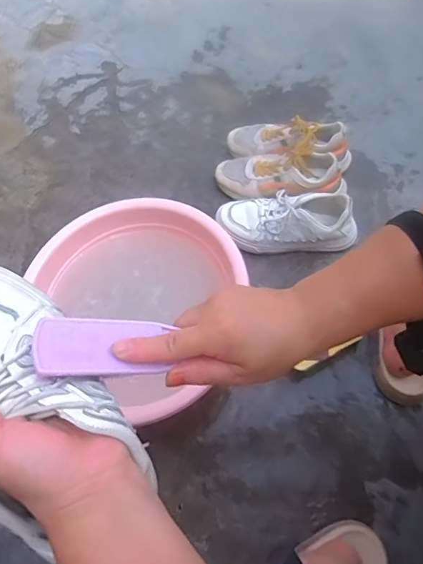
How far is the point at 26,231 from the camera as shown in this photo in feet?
2.974

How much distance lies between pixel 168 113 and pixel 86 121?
192 mm

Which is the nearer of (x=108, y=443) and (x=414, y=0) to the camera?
(x=108, y=443)

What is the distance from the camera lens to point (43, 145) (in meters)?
1.020

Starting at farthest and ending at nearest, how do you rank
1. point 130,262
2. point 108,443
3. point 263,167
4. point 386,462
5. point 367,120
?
point 367,120, point 263,167, point 130,262, point 386,462, point 108,443

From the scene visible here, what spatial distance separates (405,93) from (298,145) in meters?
0.385

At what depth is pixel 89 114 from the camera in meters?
1.048

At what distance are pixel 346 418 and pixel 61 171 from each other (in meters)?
0.739

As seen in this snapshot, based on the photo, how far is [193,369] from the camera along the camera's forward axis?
369 mm

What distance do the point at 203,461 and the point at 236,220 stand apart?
39.3 centimetres

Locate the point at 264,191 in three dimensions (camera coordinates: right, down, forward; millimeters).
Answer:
(101, -177, 880)

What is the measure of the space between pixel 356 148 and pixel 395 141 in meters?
0.092

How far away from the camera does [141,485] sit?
0.326 m

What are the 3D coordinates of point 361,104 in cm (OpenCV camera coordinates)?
(34.8, -41.2, 102.5)

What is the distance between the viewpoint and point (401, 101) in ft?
3.361

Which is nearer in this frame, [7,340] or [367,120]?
[7,340]

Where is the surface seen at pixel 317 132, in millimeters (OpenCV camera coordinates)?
(213, -300, 895)

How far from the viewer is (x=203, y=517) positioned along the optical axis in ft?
2.350

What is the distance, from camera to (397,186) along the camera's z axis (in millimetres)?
919

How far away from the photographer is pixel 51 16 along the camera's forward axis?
1198mm

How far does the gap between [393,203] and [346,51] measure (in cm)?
45.6

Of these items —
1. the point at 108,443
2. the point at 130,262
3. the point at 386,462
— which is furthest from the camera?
the point at 130,262

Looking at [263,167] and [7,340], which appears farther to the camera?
[263,167]
